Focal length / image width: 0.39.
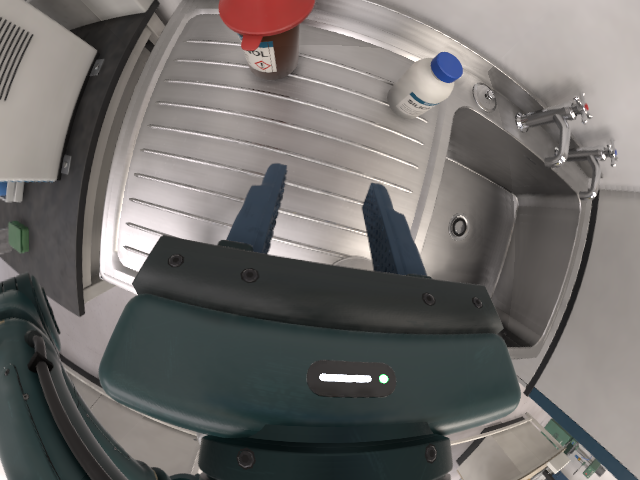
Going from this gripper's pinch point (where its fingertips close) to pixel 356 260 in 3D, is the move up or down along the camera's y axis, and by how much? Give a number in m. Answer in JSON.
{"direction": "down", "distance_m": 0.065}

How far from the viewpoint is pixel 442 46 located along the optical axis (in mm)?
324

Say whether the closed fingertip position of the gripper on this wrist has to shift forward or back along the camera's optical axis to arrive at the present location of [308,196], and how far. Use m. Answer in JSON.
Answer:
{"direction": "forward", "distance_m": 0.233}

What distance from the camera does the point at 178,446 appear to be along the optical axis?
1.14 metres

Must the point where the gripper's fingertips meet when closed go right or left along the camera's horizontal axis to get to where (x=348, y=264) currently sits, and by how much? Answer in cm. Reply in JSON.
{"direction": "right", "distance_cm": 4.1}

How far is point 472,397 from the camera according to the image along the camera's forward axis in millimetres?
43

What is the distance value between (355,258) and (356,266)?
16 millimetres

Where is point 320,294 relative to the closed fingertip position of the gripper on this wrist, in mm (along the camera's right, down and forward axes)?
(-4, 46, -89)

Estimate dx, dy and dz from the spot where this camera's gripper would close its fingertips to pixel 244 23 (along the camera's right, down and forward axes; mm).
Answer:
(-86, -202, 38)

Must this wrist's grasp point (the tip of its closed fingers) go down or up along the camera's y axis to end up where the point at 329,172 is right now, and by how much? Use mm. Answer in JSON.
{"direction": "up", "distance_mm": 73}

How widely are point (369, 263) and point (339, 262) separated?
0.05 meters

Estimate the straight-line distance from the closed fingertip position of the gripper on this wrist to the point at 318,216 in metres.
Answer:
0.24

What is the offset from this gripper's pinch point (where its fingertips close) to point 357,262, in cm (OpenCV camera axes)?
(5.5, 6.8, 23.9)

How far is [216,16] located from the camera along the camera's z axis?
0.31 meters

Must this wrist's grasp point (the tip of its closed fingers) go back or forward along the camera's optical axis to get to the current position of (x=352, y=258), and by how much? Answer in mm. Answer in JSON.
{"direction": "forward", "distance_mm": 245}

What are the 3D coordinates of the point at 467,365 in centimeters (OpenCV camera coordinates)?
(3.8, 3.2, 5.0)

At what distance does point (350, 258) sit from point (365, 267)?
1.12 inches

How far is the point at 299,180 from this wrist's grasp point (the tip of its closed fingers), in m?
0.24

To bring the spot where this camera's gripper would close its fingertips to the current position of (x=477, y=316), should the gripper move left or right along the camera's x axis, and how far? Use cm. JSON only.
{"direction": "right", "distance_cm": 4.5}

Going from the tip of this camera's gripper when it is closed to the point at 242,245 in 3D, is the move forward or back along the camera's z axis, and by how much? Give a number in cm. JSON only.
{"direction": "back", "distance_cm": 6.9}
